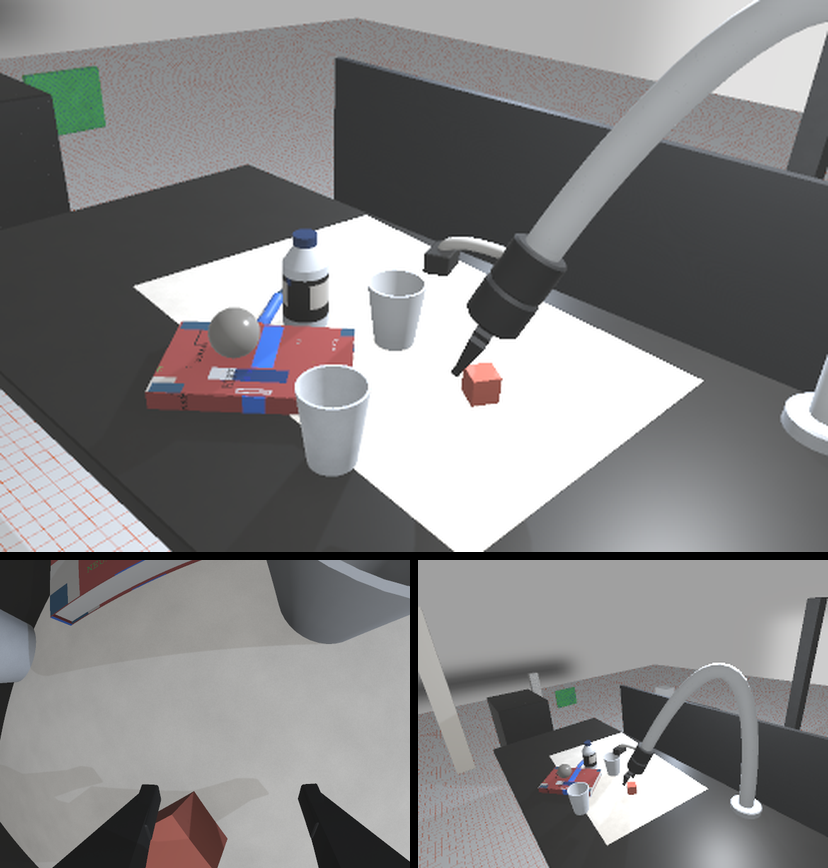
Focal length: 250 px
What is the distance between the camera and the cube seen at (186, 836) in mm? I'd say 98 mm.
Which of pixel (78, 654) and pixel (380, 636) is at the greater distance from the camera? Pixel (78, 654) is more distant.
What's the depth of pixel (329, 719) in this frame in mm? About 113 mm from the camera.
The cube seen at (186, 836) is how far from pixel (350, 666) in mm? approx 113 mm
Find the depth of pixel (247, 710). (Unit: mm) I'd say 124 mm.
